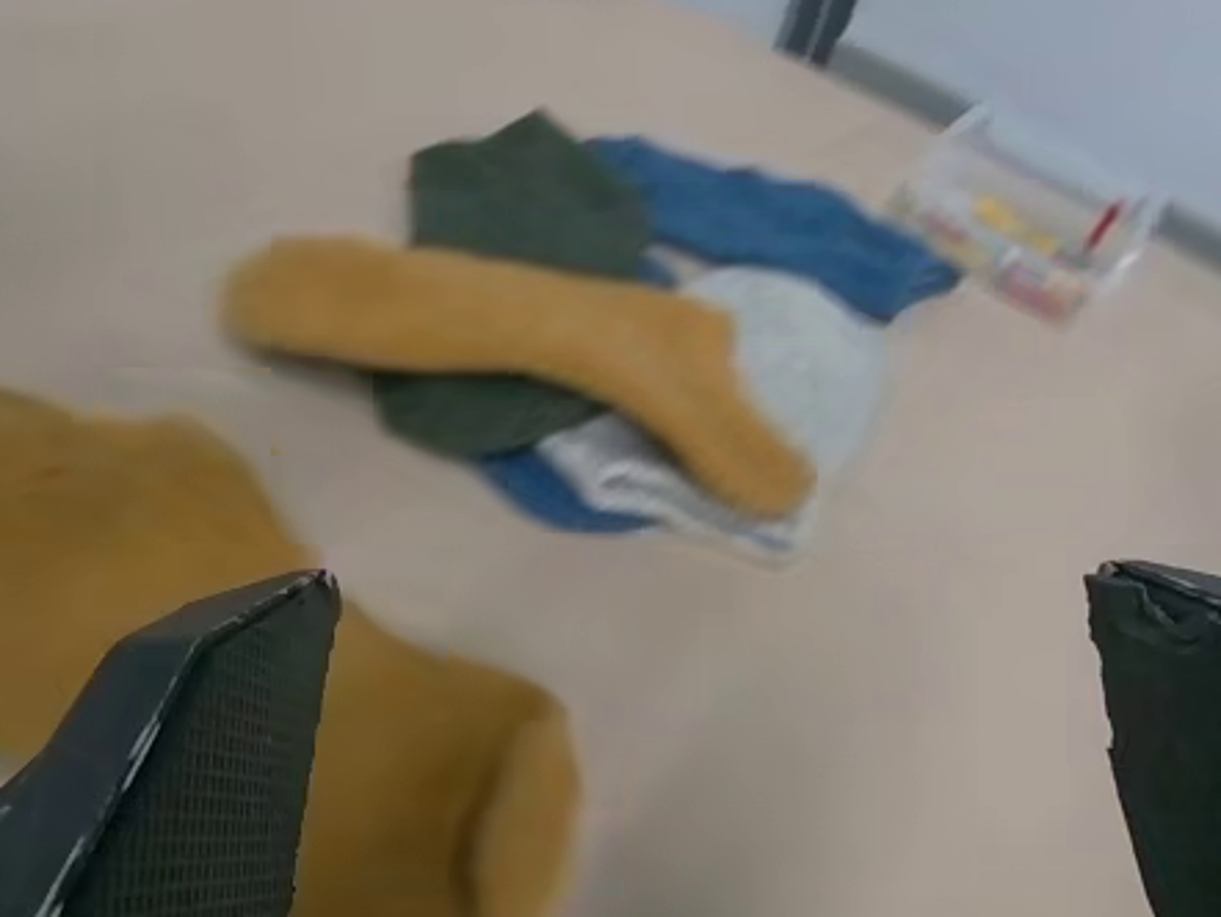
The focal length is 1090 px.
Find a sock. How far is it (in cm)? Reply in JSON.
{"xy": [338, 299], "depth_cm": 27.9}
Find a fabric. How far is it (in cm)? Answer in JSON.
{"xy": [454, 796], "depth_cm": 20.7}
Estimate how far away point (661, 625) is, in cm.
26.4
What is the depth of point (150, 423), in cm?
25.5
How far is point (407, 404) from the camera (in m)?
0.280
